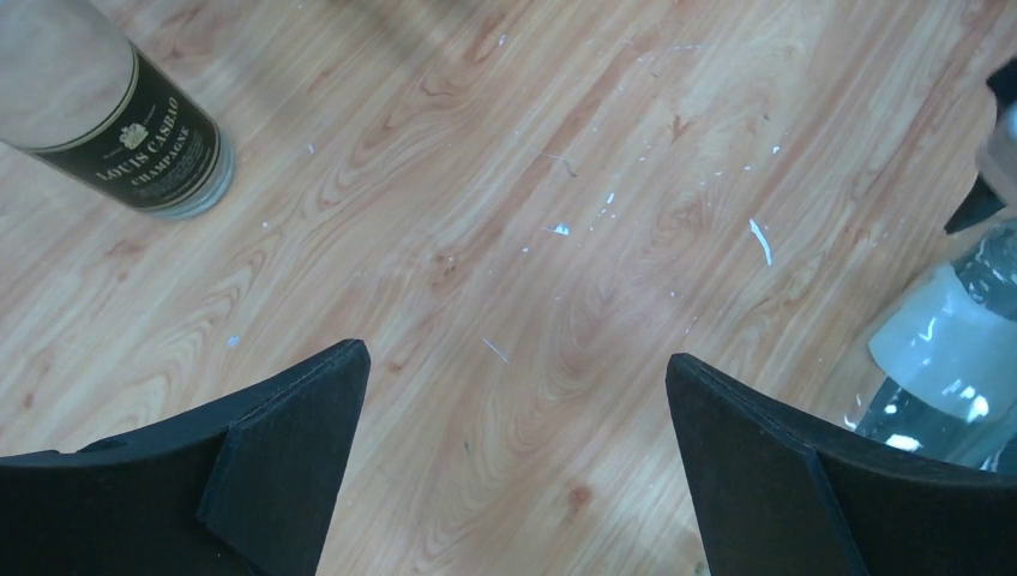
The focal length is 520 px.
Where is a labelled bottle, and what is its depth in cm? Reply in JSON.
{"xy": [96, 114], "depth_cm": 25.7}
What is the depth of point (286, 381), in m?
0.110
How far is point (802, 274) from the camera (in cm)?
34.7
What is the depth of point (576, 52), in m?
0.391
